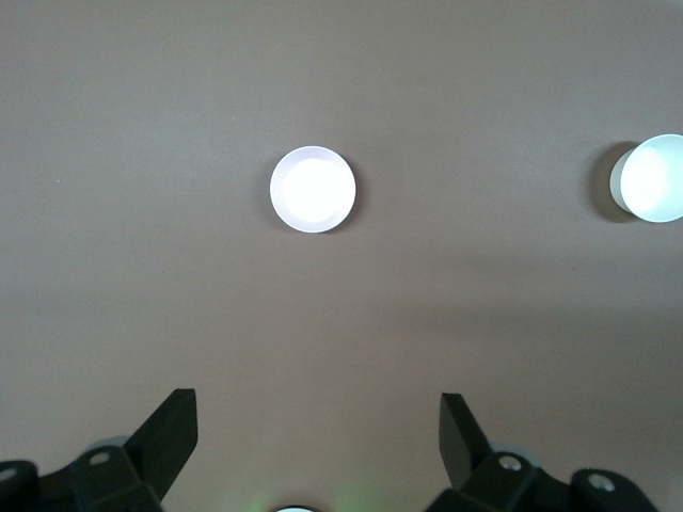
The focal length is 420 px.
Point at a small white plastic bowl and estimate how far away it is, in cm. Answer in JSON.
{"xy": [646, 180], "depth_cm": 57.4}
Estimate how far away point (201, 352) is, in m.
0.651
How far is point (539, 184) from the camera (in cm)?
60.7
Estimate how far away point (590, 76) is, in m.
0.586
